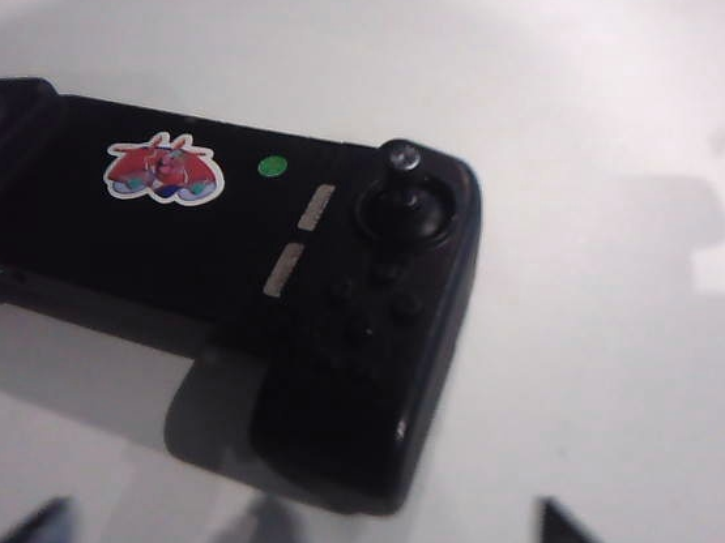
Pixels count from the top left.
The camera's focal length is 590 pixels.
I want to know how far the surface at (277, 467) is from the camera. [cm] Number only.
14.6
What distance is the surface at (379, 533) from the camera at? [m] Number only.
0.155
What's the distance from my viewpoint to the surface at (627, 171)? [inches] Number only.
8.5
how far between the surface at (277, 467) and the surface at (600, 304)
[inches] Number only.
4.3
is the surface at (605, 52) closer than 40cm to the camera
Yes.
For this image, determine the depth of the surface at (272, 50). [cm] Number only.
28.6
